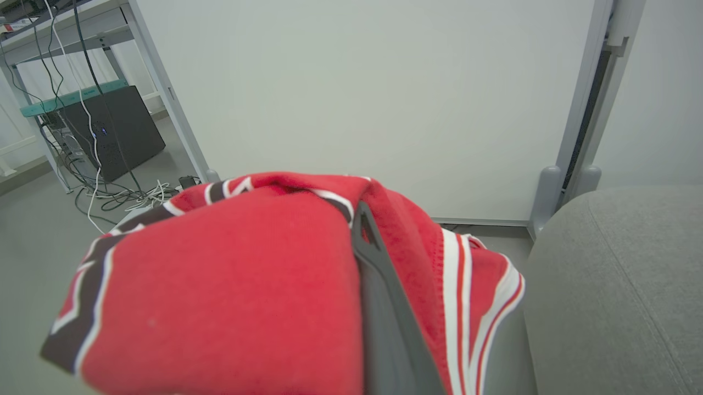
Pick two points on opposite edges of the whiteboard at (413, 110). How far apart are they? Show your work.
Physical size ≈ 96.0 cm
Endpoints: (184, 110), (568, 110)
Apparent size = 568 − 184 = 384 px
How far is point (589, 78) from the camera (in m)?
0.492
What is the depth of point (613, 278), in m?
0.261
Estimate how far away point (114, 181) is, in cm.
153.5
